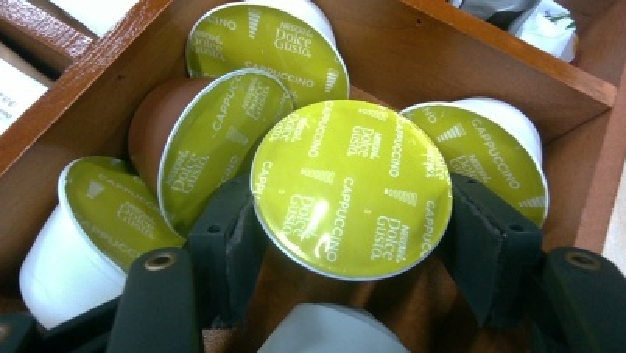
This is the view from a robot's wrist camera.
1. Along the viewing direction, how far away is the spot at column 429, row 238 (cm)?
Close to 7.4 centimetres.
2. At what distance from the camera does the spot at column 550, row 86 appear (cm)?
Approximately 9.6 centimetres.
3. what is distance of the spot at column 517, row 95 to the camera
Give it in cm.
Its depth is about 10.4 centimetres.
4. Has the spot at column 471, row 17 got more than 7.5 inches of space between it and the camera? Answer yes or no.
No.
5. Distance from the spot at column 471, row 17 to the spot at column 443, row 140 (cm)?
Roughly 4.1 centimetres.
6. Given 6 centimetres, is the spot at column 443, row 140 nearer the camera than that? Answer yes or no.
No.
